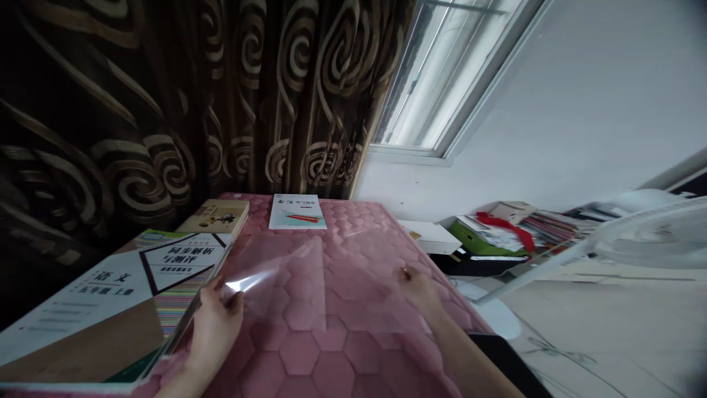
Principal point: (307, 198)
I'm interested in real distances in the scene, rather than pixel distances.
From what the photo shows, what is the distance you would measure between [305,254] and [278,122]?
0.641 m

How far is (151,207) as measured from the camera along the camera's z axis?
0.422 meters

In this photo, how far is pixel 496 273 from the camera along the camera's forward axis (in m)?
1.192

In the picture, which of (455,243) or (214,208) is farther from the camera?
(455,243)

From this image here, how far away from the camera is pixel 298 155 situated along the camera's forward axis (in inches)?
30.95

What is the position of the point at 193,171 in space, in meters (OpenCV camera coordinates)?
(-0.386, -0.122, 0.590)

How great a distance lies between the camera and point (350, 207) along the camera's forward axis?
81.4 cm

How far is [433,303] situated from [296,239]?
1.252 feet

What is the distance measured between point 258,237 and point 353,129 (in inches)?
25.31

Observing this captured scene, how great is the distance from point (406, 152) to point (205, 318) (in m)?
1.103

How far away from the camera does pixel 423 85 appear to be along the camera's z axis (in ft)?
3.179

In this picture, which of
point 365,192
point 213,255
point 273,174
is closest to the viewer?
point 213,255

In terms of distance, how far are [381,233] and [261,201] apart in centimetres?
53.2

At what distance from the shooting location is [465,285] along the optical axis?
1.180 meters

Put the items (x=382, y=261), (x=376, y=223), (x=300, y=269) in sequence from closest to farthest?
1. (x=300, y=269)
2. (x=382, y=261)
3. (x=376, y=223)

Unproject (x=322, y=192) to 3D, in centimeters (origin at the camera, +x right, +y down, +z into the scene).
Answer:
(7.7, -3.9, 86.7)

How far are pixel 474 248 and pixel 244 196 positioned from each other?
1.538m

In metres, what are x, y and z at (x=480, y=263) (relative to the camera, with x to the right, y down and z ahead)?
(1.166, 0.580, 1.169)

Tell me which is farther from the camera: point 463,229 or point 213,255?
point 463,229

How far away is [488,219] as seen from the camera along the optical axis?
1.170 m

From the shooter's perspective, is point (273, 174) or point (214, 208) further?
point (273, 174)

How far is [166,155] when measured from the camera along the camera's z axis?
43.6cm

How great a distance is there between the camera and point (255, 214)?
0.704 metres
